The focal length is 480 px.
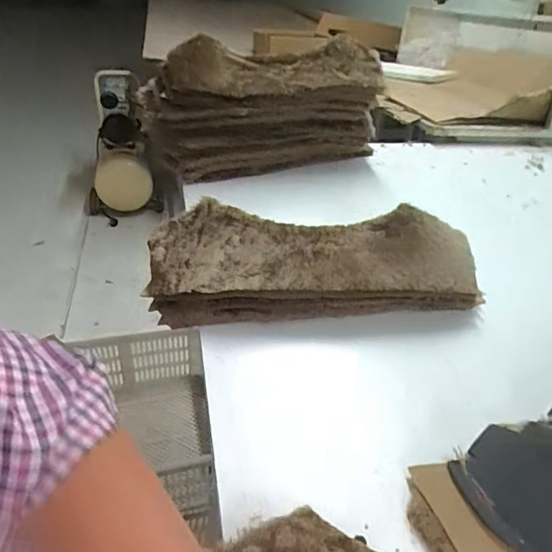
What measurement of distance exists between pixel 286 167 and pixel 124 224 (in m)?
1.33

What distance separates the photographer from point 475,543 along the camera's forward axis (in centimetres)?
30.6

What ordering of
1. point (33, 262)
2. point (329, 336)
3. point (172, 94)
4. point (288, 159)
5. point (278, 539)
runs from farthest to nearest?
point (33, 262), point (288, 159), point (172, 94), point (329, 336), point (278, 539)

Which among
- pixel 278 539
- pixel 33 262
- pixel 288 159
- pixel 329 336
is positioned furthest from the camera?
pixel 33 262

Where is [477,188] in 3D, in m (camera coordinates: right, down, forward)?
(0.348, -0.152, 0.823)

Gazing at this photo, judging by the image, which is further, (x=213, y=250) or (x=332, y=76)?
(x=332, y=76)

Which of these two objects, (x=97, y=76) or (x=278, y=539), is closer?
(x=278, y=539)

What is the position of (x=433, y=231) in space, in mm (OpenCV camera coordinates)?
(176, -50, 531)

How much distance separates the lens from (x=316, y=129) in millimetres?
785

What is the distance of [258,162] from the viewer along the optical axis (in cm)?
77.2

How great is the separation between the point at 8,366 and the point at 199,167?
20.95 inches

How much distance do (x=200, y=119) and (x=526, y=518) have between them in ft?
2.05

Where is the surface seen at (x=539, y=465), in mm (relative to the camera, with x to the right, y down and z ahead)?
(181, 130, 328)

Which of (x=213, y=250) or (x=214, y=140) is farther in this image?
(x=214, y=140)

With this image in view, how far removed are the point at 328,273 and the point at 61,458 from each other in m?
0.30

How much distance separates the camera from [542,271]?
0.71m

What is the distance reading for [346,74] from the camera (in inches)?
30.97

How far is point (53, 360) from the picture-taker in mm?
302

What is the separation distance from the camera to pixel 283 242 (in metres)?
0.53

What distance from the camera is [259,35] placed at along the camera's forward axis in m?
1.76

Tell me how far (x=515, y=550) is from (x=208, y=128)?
63.7 centimetres

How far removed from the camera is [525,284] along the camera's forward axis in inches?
28.27

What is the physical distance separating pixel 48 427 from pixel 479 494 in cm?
27.7
